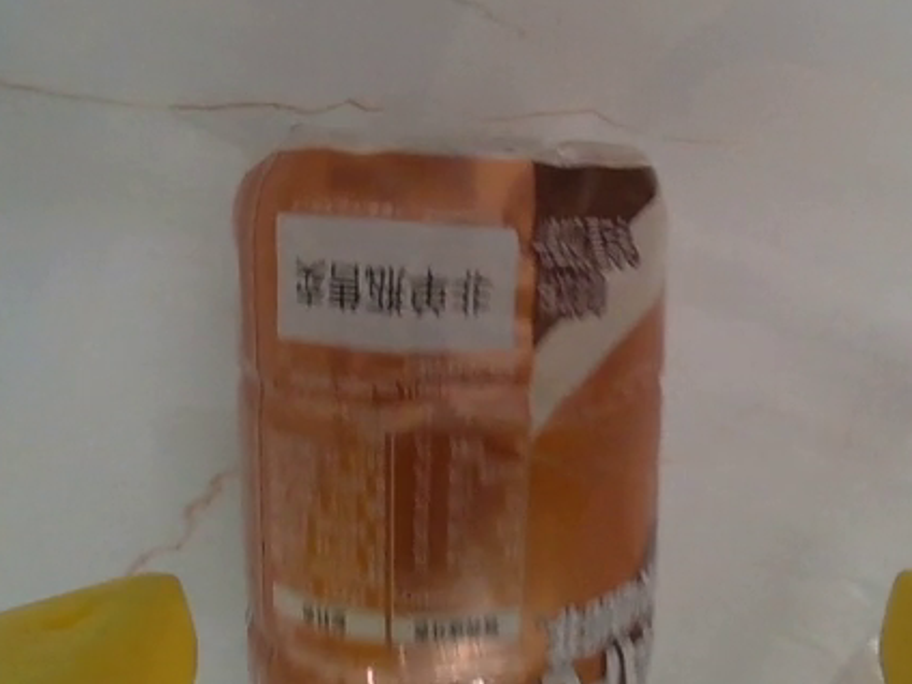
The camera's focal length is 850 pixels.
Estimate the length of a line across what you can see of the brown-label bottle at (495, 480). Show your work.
True span ~ 5.3 cm
Opposite edges: (246, 480), (654, 480)
Span in pixels = 654 - 246 = 408 px
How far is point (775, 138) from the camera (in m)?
0.165
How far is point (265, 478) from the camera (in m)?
0.102
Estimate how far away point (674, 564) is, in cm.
16.2
